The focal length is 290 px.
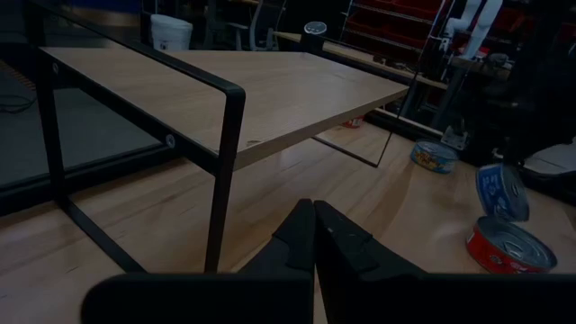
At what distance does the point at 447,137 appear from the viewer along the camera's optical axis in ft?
2.288

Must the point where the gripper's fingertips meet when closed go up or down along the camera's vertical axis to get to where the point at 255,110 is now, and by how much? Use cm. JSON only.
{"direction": "up", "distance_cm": 5.7}

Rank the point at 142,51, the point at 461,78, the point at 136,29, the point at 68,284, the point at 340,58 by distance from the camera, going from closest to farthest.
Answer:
the point at 142,51
the point at 68,284
the point at 461,78
the point at 340,58
the point at 136,29

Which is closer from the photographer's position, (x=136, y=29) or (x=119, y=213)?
(x=119, y=213)

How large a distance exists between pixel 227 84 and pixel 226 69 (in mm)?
172

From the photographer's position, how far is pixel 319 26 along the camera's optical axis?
1.582 meters

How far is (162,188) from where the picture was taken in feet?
1.111

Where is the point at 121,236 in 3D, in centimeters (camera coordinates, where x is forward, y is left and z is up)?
(26.6, 15.5, -6.6)

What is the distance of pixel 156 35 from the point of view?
324.7cm

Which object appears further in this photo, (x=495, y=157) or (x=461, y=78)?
(x=461, y=78)

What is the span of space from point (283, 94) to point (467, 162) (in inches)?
22.62

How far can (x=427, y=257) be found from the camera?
33.5 centimetres

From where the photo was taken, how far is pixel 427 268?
1.047 feet

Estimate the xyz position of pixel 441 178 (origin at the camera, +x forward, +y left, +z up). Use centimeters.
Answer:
(54.2, -28.3, -2.6)

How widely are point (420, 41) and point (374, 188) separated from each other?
337.5cm

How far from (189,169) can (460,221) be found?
389 millimetres

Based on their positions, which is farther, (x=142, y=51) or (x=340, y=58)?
(x=340, y=58)

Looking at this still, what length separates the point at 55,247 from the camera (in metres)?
0.240

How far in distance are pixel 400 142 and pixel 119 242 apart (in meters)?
0.593

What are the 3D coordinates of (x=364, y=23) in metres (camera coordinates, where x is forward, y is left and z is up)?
(3.400, -0.868, 1.650)

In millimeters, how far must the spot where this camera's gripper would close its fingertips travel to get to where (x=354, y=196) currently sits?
320

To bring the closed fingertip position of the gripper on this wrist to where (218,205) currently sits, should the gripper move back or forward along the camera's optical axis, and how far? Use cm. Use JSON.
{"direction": "forward", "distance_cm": 3.7}

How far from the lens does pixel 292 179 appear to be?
0.420 metres

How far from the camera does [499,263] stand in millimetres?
327

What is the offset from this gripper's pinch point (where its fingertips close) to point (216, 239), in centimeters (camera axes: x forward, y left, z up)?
(4.9, 5.0, -2.2)

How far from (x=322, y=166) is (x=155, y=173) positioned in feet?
0.820

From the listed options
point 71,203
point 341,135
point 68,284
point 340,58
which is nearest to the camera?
point 68,284
